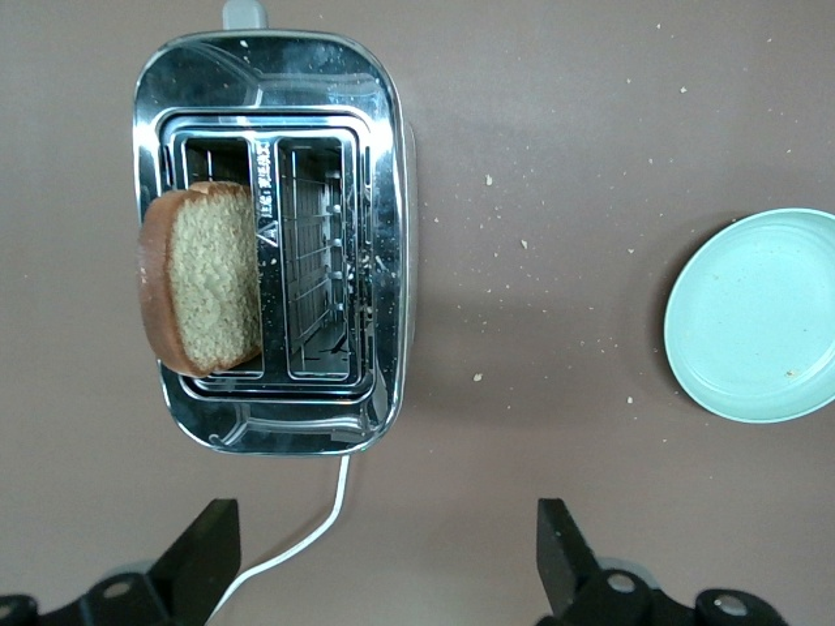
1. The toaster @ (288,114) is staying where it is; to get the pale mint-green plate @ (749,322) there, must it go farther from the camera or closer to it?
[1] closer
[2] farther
1
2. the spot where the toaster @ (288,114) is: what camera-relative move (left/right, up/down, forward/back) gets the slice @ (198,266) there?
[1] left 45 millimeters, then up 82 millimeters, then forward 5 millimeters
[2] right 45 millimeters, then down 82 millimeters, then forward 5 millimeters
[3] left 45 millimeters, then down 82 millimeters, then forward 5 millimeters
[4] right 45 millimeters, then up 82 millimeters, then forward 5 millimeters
4
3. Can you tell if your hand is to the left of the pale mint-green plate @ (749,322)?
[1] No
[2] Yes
2
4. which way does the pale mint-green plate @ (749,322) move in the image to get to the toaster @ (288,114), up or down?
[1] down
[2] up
2
